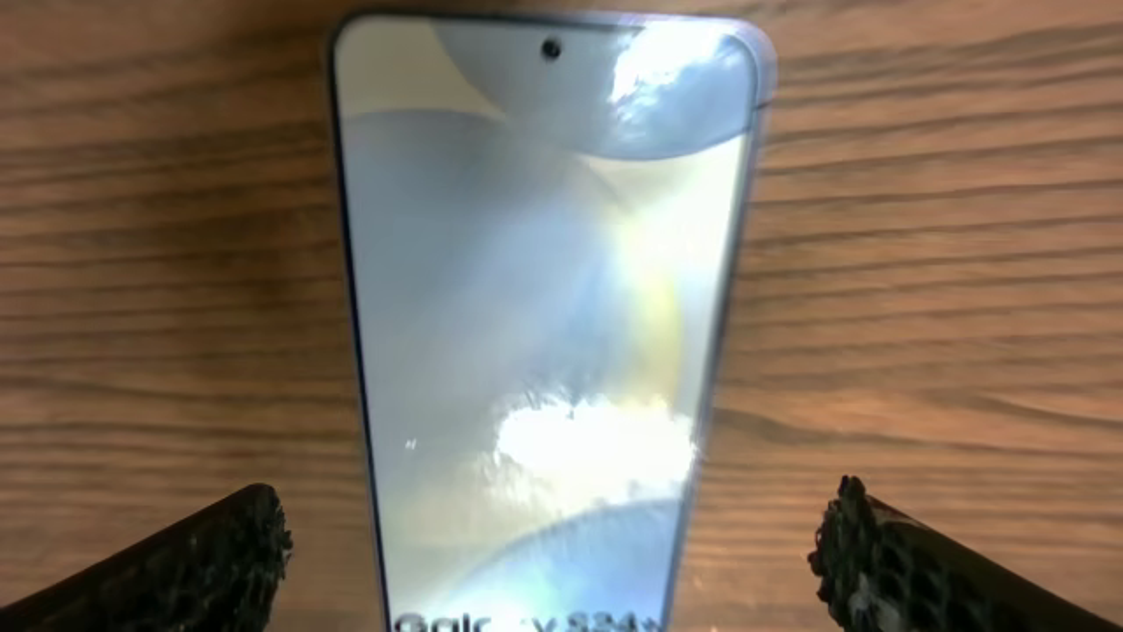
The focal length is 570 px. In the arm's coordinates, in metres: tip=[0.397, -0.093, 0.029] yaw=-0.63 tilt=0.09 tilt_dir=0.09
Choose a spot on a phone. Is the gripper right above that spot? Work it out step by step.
Phone: pixel (548, 137)
Going straight down, the gripper lands at: (549, 418)
Error right in the image ≈ 0.000 m
Error up in the image ≈ 0.058 m
Image right, in the arm's axes = (cos(yaw), sin(yaw)) = (cos(-0.63), sin(-0.63)) = (0.808, -0.589)
Image up, in the arm's axes = (-sin(yaw), cos(yaw)) = (0.589, 0.808)
Move = error right × image right + error up × image up = 0.000 × (0.808, -0.589) + 0.058 × (0.589, 0.808) = (0.034, 0.047) m
New position = tip + move = (0.397, -0.093) + (0.034, 0.047) = (0.431, -0.046) m
Distance to move = √(0.034² + 0.047²) = 0.058 m
Lined up (within 0.02 m)? 0.058 ≥ 0.02, so no
